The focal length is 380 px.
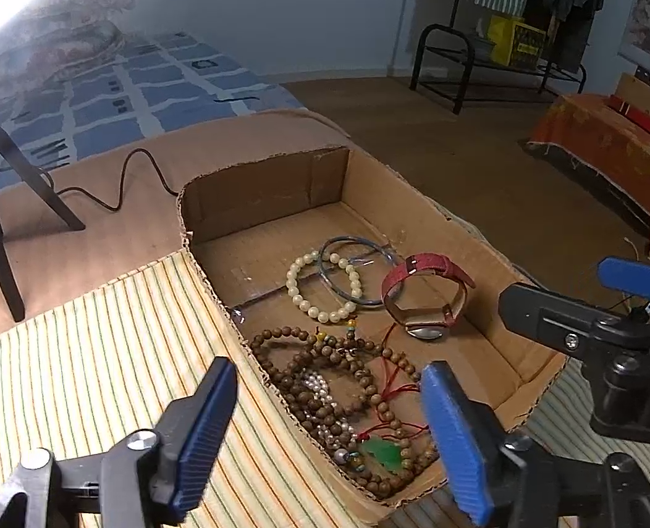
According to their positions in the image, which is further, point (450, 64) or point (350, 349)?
point (450, 64)

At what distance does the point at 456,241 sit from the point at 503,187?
1058mm

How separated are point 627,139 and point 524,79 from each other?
1588 millimetres

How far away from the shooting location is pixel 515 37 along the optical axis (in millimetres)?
1573

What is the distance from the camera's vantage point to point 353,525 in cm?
17.4

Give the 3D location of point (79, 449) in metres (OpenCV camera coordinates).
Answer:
(-0.153, 0.115, 0.180)

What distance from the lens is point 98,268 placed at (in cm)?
29.6

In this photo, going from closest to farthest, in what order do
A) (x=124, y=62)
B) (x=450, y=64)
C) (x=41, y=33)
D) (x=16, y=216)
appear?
(x=16, y=216) < (x=41, y=33) < (x=124, y=62) < (x=450, y=64)

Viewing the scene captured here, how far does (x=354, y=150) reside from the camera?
13.34 inches

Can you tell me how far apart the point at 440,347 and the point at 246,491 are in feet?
0.533

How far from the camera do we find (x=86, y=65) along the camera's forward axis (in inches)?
30.61

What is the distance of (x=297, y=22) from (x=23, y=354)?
1.745 metres

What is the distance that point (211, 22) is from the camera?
1.295 meters

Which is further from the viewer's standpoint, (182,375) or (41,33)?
(41,33)

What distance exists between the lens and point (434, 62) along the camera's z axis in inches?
78.30

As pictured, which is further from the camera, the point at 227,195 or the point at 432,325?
the point at 227,195

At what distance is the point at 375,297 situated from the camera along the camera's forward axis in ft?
0.956

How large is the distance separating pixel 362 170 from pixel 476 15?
2247mm

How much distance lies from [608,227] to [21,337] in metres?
1.538

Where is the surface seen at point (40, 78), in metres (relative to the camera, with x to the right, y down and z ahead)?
(-0.750, -0.492, 0.707)

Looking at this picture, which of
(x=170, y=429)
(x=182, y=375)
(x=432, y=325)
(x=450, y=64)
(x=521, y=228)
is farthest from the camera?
(x=450, y=64)

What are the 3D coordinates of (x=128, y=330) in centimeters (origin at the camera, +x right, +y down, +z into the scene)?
(-14.4, 4.8, 25.1)

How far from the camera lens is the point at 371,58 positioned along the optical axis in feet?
6.017
